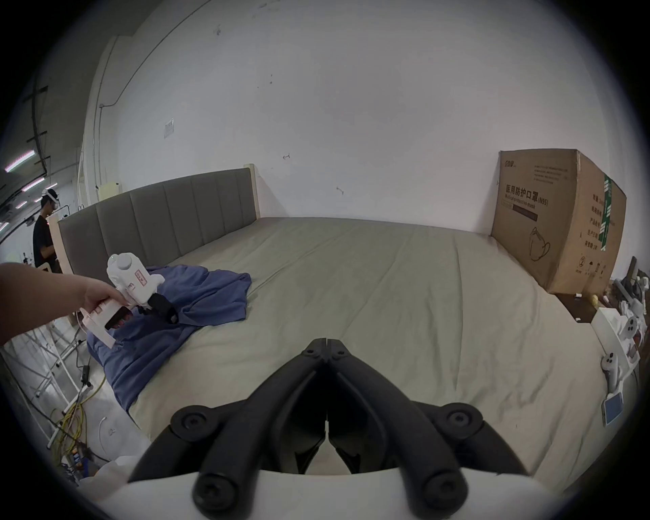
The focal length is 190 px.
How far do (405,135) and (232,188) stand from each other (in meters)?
1.010

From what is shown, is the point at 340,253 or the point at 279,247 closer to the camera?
the point at 340,253

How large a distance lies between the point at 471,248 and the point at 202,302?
3.200 ft

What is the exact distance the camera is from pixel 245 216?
3.770 feet

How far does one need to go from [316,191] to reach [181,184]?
0.749 meters

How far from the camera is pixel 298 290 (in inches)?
18.47

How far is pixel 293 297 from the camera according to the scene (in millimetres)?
444

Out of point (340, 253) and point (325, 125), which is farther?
point (325, 125)

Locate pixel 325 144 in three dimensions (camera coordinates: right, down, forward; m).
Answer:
(0.002, -0.665, 0.974)

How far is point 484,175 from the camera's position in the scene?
2.453 ft

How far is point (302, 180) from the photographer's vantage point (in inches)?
43.80

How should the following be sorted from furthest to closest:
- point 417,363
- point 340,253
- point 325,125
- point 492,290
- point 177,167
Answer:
point 177,167, point 325,125, point 340,253, point 492,290, point 417,363

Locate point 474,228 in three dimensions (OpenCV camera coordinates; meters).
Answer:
(0.872, -0.187, 0.890)

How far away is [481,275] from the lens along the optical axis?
477 millimetres

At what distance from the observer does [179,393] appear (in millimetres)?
201

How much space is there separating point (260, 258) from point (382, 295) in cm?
42.8

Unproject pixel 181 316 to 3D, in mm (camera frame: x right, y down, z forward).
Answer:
(-313, 123, 334)

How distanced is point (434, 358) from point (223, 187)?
3.807 ft

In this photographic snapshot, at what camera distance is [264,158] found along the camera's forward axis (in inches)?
44.03

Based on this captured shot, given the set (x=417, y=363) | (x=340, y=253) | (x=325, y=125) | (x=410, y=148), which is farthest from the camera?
(x=325, y=125)

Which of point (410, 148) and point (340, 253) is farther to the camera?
point (410, 148)

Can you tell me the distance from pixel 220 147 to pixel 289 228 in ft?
3.121

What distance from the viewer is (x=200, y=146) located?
1.212 meters
